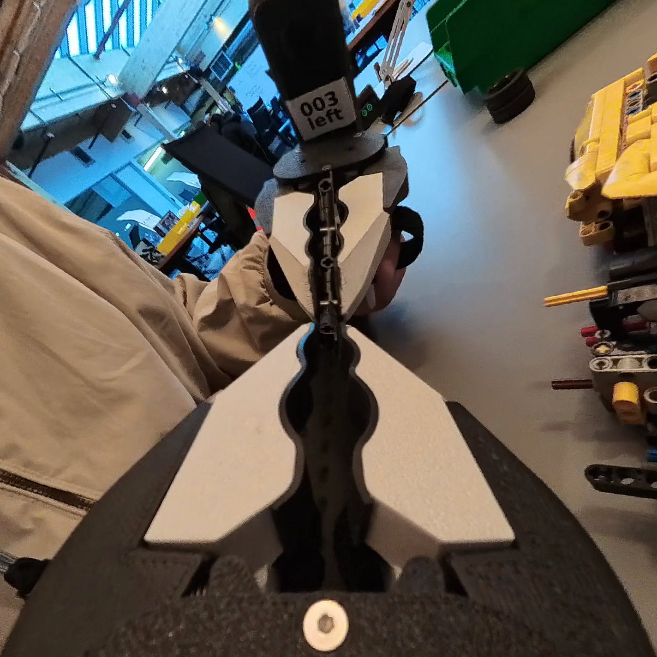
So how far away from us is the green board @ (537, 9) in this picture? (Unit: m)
0.435 m.

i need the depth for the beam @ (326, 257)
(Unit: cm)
17.9 cm.

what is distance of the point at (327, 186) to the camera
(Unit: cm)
21.3 cm.

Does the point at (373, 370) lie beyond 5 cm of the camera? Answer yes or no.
Yes.

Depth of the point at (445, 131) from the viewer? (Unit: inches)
21.1 in.

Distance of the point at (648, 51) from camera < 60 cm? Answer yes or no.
Yes.

